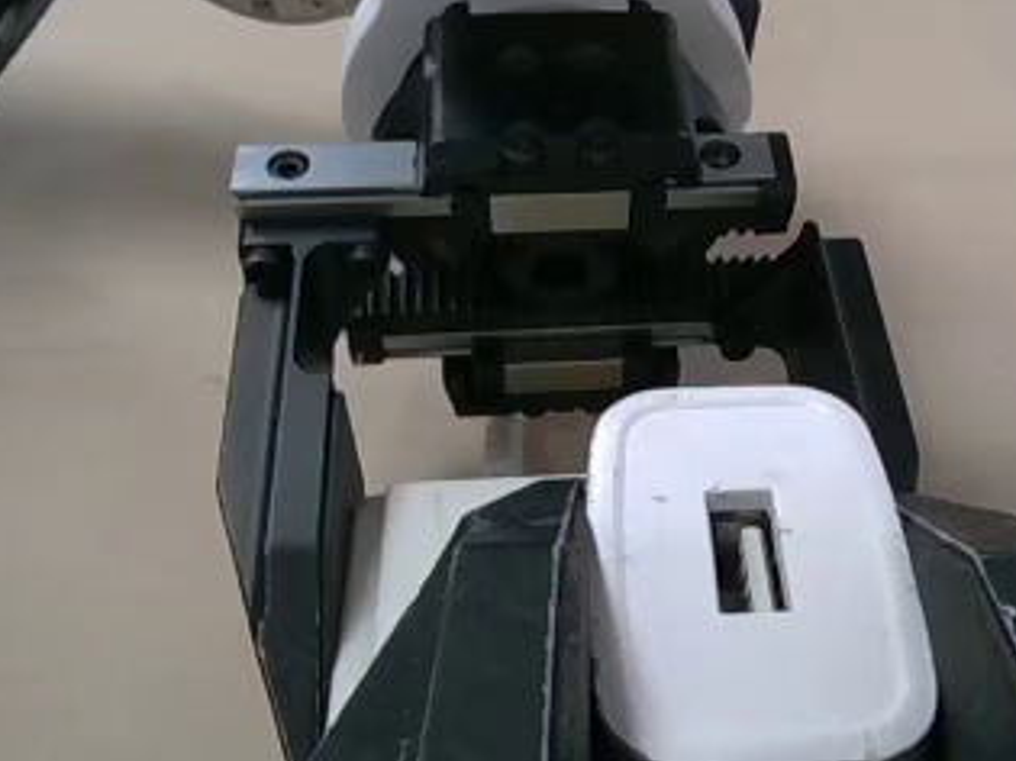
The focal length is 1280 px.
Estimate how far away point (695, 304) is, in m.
0.172
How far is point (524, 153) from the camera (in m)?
0.153
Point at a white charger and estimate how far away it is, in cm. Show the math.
Position in the image: (762, 649)
Endpoints: (608, 748), (924, 738)
Size in pixels = sqrt((924 - 608)^2 + (748 - 738)^2) = 316 px
True size ≈ 1.9 cm
Depth = focal length * true size / size in pixels = 1280 * 1.9 / 316 = 7.7 cm
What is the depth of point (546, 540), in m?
0.083
